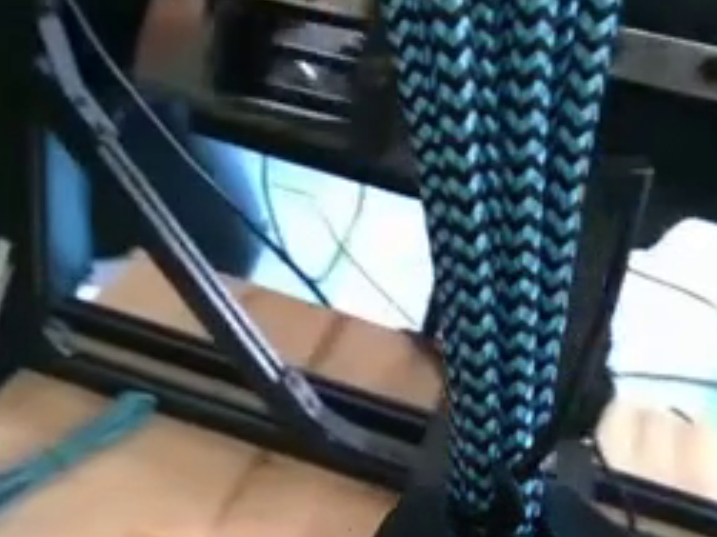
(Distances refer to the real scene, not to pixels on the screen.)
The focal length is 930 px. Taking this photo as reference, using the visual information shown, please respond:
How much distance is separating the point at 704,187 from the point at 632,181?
0.045 feet

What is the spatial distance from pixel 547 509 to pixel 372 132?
0.104 meters

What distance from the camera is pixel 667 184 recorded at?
0.181 meters

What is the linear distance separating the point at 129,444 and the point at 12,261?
0.146 meters

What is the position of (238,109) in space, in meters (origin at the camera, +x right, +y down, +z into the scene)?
(-0.024, -0.032, 0.198)

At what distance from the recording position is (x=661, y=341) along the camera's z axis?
2.425 metres

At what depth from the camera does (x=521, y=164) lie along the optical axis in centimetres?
8.4

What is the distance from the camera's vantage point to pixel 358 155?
0.600ft

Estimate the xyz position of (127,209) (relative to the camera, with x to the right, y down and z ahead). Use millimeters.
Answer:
(-143, -35, 595)

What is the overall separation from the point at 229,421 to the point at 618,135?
0.521 metres

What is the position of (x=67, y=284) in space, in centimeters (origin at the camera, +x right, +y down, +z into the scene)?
(-21.0, 1.3, 68.8)

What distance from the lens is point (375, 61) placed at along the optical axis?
18.2 centimetres

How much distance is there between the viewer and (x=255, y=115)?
197 mm

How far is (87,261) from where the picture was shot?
2.322 feet

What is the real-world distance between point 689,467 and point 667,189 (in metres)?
0.593

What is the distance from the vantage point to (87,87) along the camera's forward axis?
0.589 m

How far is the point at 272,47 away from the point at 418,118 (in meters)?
0.121

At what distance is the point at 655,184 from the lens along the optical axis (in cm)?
18.2
